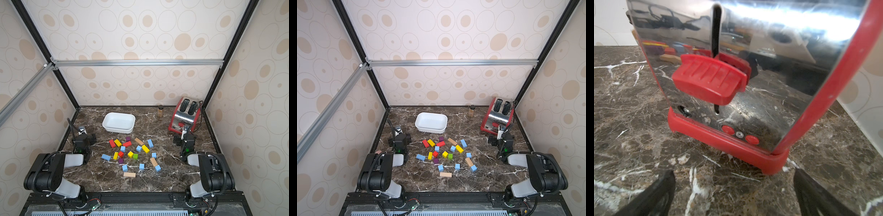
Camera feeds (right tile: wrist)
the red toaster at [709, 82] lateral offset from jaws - 1.4 centimeters left
